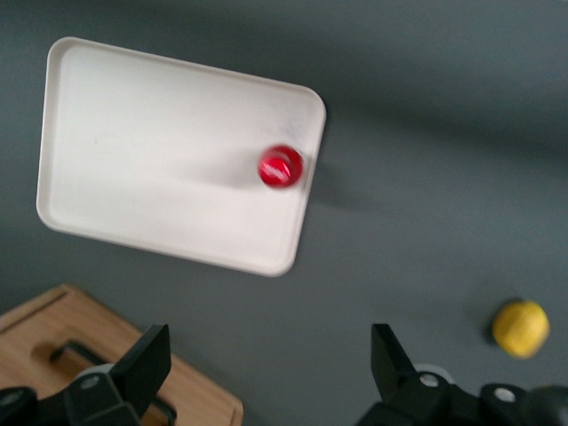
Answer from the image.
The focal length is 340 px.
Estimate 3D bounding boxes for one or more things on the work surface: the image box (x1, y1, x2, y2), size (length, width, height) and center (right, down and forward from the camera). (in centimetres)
yellow lemon: [492, 301, 549, 359], [7.8, 5.1, 4.8], [34.4, 16.5, 49.3] cm

